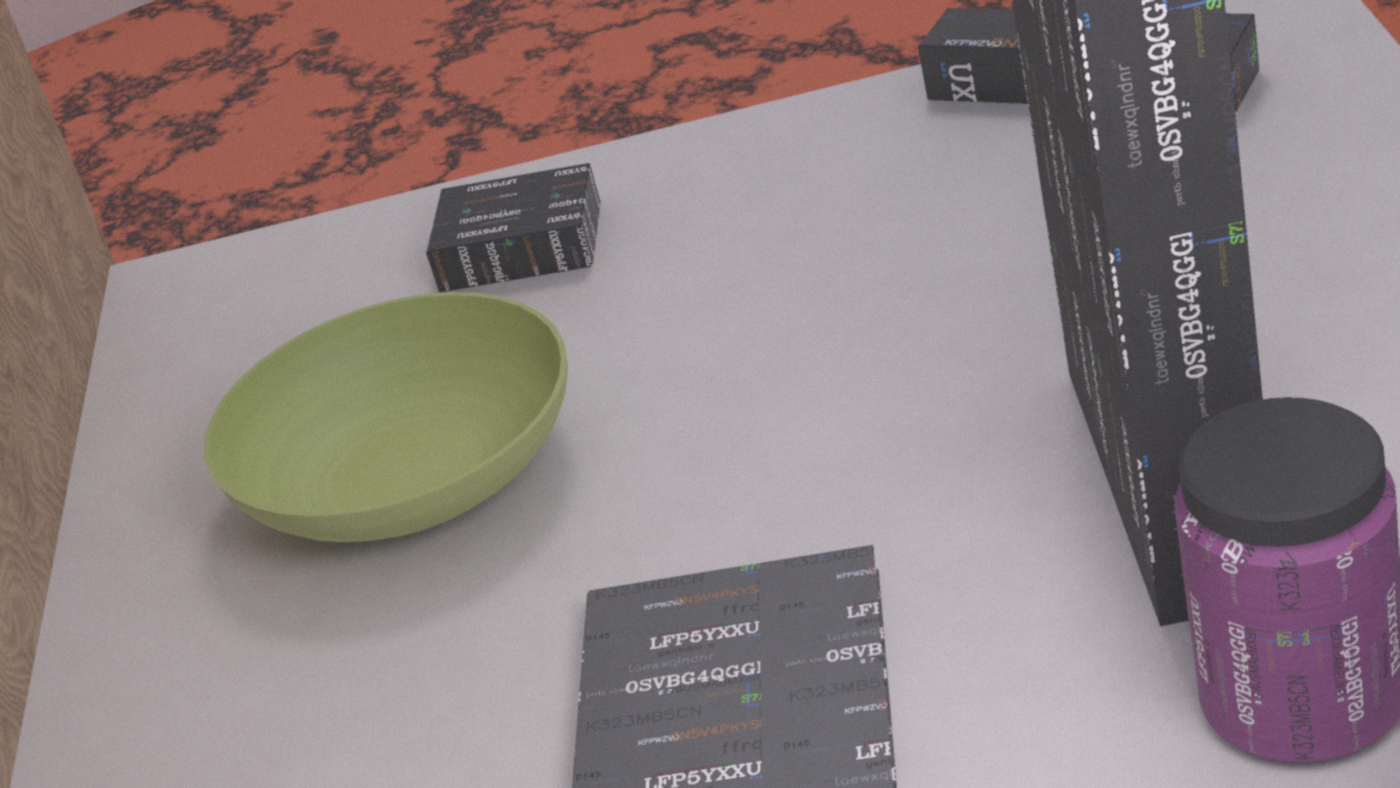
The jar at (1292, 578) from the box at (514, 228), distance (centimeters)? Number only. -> 58.2
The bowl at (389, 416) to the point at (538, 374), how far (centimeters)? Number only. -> 8.8
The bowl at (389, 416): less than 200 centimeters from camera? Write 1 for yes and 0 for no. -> 1
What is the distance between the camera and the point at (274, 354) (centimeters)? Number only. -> 119.5
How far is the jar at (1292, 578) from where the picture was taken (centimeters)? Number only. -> 82.2
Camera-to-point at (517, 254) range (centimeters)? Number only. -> 128.8
